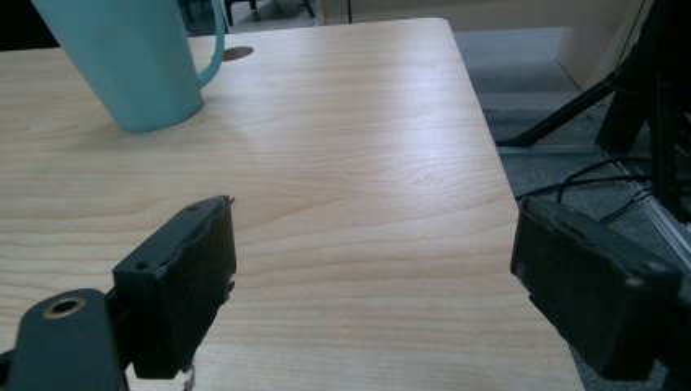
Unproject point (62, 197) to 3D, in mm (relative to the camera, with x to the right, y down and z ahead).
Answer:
(-178, 2, 222)

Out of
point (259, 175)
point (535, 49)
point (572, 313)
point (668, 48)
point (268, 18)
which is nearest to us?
point (572, 313)

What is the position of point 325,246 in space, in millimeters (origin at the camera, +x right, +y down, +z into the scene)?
(-9, 25, 169)

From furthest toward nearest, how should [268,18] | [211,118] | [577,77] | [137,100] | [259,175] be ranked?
[268,18]
[577,77]
[211,118]
[137,100]
[259,175]

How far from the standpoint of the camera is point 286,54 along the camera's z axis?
38.9cm

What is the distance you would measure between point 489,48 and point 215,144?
2.258 m

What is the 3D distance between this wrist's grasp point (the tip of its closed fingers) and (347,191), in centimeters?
8.7

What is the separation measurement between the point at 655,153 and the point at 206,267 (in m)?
1.327

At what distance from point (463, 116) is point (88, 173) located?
26.2 cm

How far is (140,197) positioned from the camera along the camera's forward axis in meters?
0.214

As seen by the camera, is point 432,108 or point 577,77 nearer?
point 432,108

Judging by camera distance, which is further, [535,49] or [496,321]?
[535,49]

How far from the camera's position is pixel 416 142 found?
0.229 meters

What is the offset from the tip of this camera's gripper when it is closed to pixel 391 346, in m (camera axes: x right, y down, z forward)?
(0.008, 0.049, 0.016)

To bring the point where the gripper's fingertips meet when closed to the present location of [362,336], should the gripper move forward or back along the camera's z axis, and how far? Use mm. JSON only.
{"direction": "forward", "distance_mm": 20}

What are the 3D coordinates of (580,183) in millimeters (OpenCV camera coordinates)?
(753, -38, 1123)

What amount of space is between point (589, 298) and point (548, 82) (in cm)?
195.8

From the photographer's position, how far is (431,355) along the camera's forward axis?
0.409 feet

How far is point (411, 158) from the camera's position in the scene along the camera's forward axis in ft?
0.710

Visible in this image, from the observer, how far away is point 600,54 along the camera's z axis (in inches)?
57.81

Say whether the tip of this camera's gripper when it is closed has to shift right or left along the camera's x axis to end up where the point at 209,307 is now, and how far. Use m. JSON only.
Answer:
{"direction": "left", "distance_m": 0.040}

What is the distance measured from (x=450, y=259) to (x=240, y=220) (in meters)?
0.109

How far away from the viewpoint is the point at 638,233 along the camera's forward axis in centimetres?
96.9

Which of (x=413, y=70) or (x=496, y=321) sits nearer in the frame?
(x=496, y=321)

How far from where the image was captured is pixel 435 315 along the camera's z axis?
136 mm

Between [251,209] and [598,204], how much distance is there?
3.927ft

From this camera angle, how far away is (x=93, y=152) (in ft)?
0.865
